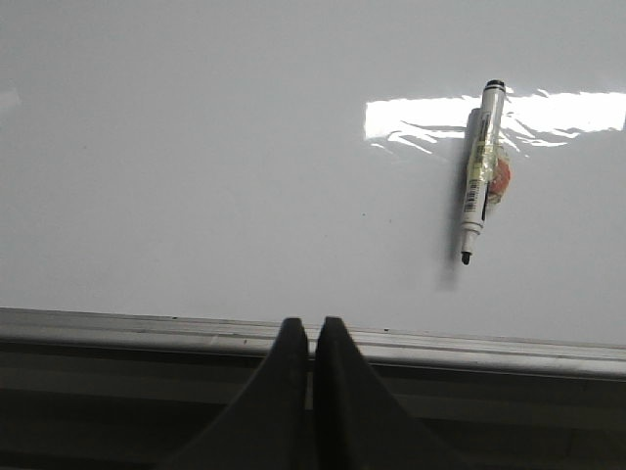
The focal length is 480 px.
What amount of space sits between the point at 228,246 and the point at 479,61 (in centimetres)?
24.0

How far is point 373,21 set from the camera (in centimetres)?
39.0

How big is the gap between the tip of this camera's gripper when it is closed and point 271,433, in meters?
0.048

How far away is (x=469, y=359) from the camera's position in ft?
0.998

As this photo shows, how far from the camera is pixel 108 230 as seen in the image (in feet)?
1.109

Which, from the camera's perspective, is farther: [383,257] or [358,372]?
[383,257]

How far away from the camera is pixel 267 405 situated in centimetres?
7.6

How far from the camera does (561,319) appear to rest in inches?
12.45

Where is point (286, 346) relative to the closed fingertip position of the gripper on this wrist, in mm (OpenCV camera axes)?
(-5, -7, -20)

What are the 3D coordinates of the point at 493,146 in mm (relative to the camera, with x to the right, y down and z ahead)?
(123, -47, 331)

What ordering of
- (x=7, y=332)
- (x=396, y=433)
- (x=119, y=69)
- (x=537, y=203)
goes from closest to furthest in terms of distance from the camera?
(x=396, y=433) → (x=7, y=332) → (x=537, y=203) → (x=119, y=69)

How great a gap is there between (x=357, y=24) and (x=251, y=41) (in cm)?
8.6

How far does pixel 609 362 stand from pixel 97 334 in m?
0.324

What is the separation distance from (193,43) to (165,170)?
11.0 centimetres

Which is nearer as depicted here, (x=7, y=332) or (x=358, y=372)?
(x=358, y=372)

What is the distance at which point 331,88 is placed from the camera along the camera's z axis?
373 millimetres

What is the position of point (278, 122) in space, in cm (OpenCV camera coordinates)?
(-2.7, -7.0, 36.4)

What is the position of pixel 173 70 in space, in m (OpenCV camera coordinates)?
(-0.109, -0.112, 0.378)

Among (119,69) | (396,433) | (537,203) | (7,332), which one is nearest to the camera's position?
(396,433)

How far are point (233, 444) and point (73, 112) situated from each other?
1.190 feet

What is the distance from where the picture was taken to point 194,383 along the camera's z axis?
0.325 meters

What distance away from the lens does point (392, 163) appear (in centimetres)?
35.3

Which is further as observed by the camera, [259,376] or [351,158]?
[351,158]

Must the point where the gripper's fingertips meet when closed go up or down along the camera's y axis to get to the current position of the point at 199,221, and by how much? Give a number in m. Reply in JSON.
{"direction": "up", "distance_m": 0.028}

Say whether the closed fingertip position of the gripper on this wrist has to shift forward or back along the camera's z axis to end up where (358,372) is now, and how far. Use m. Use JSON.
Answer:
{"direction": "back", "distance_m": 0.029}

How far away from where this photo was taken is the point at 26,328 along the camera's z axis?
0.314 meters

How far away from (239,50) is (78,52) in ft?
0.413
